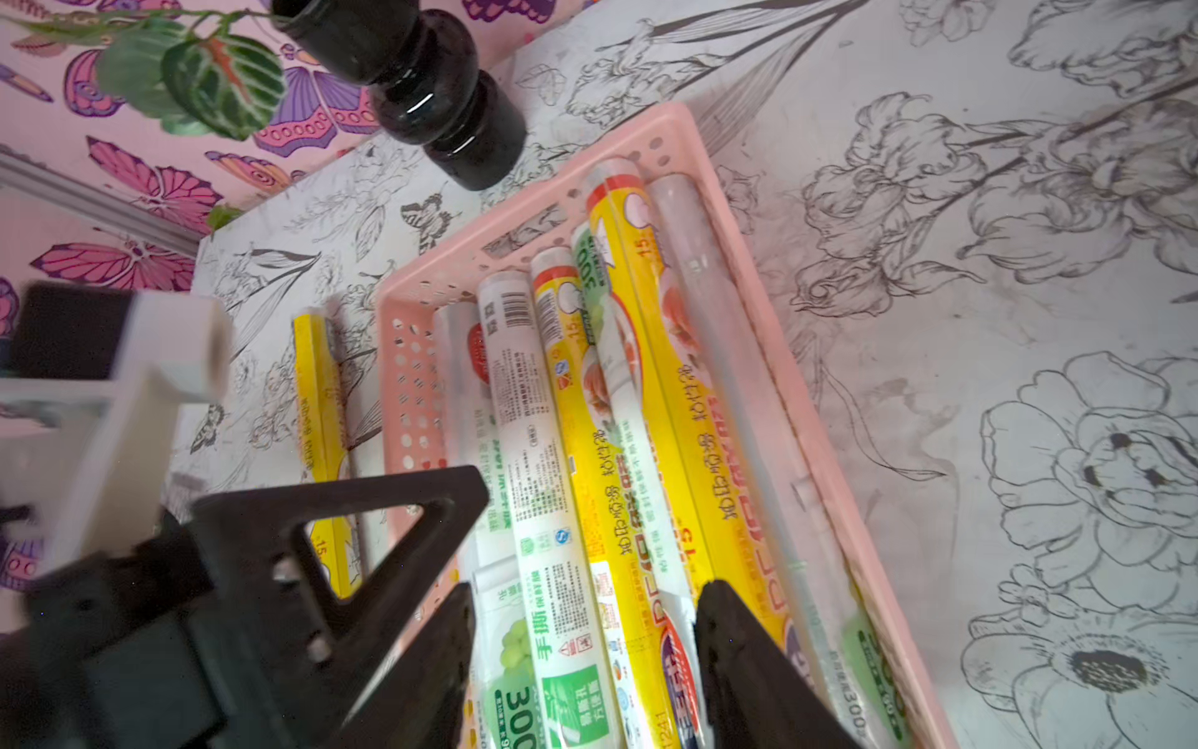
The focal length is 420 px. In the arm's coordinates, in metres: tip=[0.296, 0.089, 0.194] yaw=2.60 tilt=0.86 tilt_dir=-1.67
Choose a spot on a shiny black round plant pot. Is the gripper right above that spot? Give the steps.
Shiny black round plant pot: at (401, 50)
Going straight down, the gripper lands at: (695, 558)
Gap right in the picture ≈ -0.184 m
Gap up in the picture ≈ 0.317 m
Picture right, in the arm's axes = (cos(yaw), sin(yaw)) = (cos(2.60), sin(2.60)) = (-0.857, 0.516)
Picture up, in the arm's axes = (-sin(yaw), cos(yaw)) = (-0.516, -0.857)
Move = gap right · picture right + gap up · picture up = -0.184 · (-0.857, 0.516) + 0.317 · (-0.516, -0.857) = (-0.006, -0.367) m
Target = tip + move = (0.296, 0.089) + (-0.006, -0.367) = (0.290, -0.278) m
Distance to move = √((-0.006)² + (-0.367)²) = 0.367 m
Lined up (within 0.02 m)? 0.367 ≥ 0.02, so no
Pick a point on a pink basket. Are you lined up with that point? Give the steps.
Pink basket: at (534, 222)
Going straight down, the gripper lands at: (695, 558)
Gap right in the picture ≈ -0.104 m
Gap up in the picture ≈ 0.199 m
Picture right, in the arm's axes = (cos(yaw), sin(yaw)) = (cos(2.60), sin(2.60)) = (-0.857, 0.516)
Picture up, in the arm's axes = (-sin(yaw), cos(yaw)) = (-0.516, -0.857)
Move = gap right · picture right + gap up · picture up = -0.104 · (-0.857, 0.516) + 0.199 · (-0.516, -0.857) = (-0.014, -0.224) m
Target = tip + move = (0.296, 0.089) + (-0.014, -0.224) = (0.282, -0.135) m
Distance to move = √((-0.014)² + (-0.224)²) = 0.224 m
Lined up (within 0.02 m)? 0.224 ≥ 0.02, so no
